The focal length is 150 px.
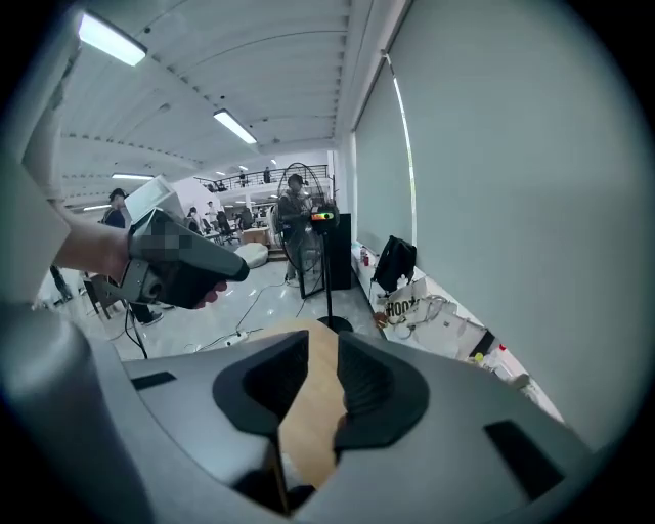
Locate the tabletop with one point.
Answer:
(312, 409)

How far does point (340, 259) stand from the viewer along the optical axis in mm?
2153

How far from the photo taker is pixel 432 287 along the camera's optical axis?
2.998ft

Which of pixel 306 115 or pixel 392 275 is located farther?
pixel 306 115

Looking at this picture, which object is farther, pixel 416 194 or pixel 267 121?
pixel 267 121

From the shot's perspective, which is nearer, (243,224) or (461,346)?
(461,346)

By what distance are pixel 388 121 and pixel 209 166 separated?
4941mm

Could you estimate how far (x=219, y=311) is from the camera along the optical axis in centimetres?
184.4

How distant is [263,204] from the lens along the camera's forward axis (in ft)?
14.882

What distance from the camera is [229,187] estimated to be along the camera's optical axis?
432.1cm

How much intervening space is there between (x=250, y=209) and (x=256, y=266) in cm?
210.2

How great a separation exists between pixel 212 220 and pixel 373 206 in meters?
4.990

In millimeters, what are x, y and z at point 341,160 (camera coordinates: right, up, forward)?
(312, 2146, 3048)

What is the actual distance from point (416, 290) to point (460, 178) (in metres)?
0.718

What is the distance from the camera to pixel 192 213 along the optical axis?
3.325 metres

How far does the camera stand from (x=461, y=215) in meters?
0.657

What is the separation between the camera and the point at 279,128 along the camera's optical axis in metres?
2.679

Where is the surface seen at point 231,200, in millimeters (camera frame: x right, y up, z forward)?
(-3059, 1866, 4344)
